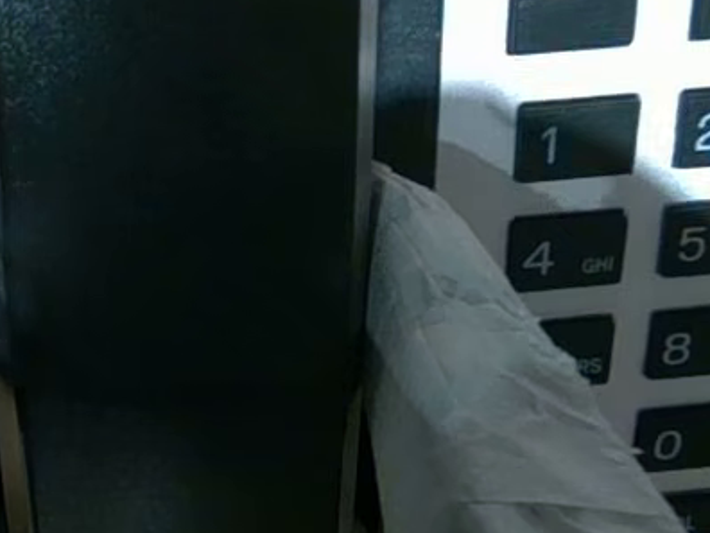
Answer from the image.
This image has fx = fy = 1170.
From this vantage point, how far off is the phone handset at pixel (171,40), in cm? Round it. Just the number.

11

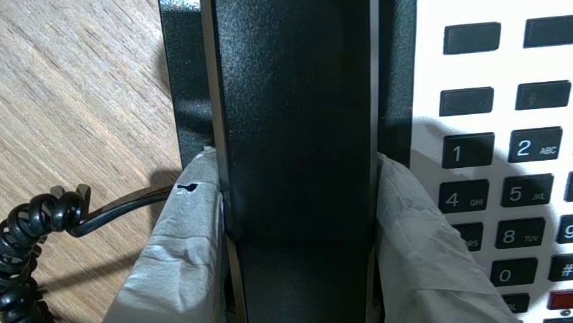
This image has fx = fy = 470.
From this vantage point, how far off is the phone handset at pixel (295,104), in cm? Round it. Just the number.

12

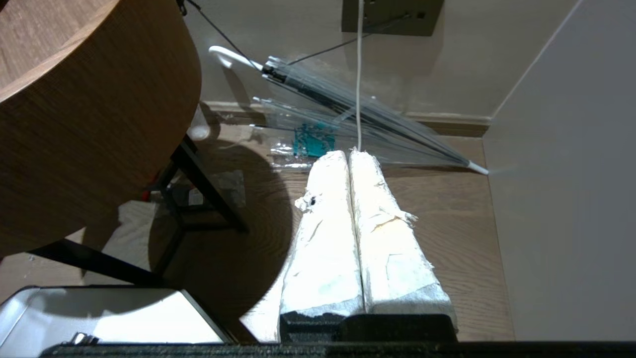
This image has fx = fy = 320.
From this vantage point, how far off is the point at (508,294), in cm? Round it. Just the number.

69

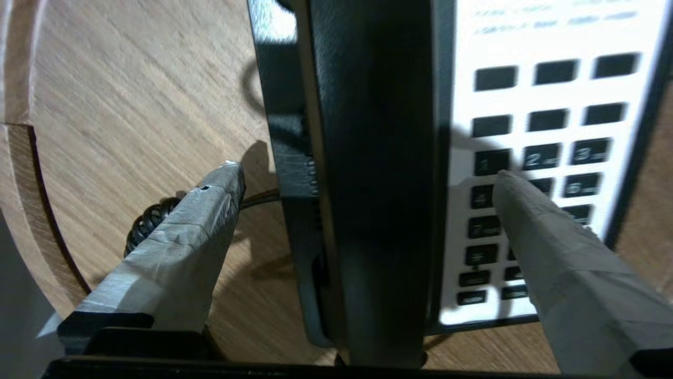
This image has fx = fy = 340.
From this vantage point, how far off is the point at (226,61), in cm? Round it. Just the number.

16

